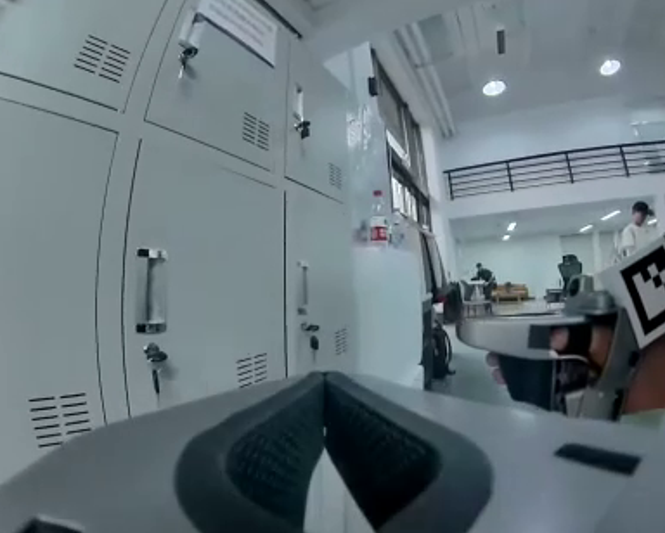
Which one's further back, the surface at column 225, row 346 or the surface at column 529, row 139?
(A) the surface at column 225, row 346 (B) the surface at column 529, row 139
(B)
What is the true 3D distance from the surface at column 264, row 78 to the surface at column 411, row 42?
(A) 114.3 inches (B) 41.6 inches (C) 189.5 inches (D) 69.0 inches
(C)
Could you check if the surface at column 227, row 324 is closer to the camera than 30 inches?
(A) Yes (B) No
(A)
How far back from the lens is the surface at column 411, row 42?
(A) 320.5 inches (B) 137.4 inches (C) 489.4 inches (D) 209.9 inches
(B)
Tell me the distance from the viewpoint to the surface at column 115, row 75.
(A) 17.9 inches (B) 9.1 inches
(B)
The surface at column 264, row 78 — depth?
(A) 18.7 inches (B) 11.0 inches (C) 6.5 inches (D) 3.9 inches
(A)
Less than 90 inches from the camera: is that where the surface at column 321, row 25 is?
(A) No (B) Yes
(B)
